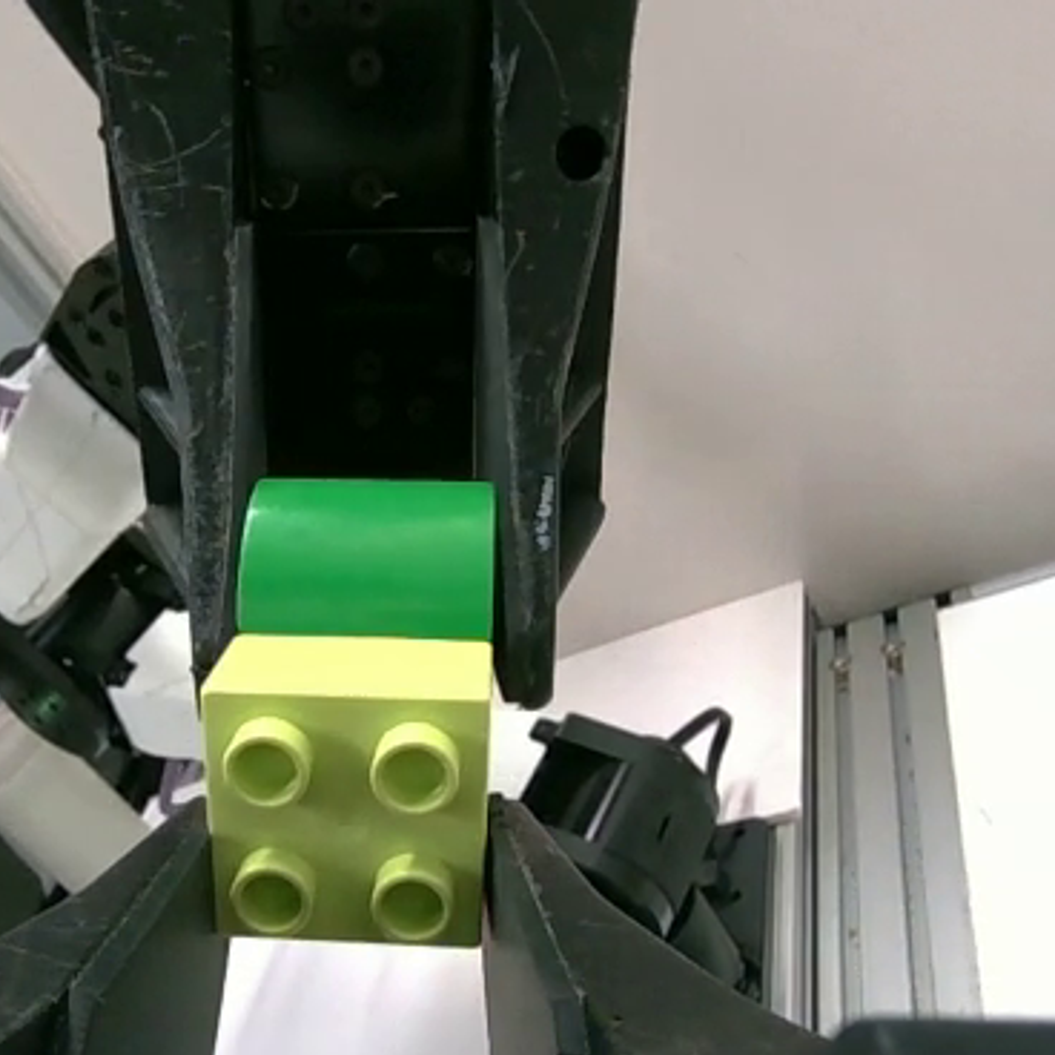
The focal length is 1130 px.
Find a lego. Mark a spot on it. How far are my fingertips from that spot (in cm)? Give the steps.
Where the fingertips would meet: at (353, 824), depth ~ 14.9 cm
Lego: at (345, 738), depth ~ 12.5 cm
Forward = object depth - fingertip depth = 12.5 - 14.9 = -2.4 cm
Right of the fingertips ~ 0.0 cm
Down from the fingertips ~ -1.3 cm
Straight-line distance = sqrt(forward**2 + right**2 + down**2) = sqrt((-2.4)**2 + 0.0**2 + (-1.3)**2) = 2.7 cm
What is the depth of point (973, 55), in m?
0.500
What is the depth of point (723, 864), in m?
0.556
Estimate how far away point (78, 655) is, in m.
0.497
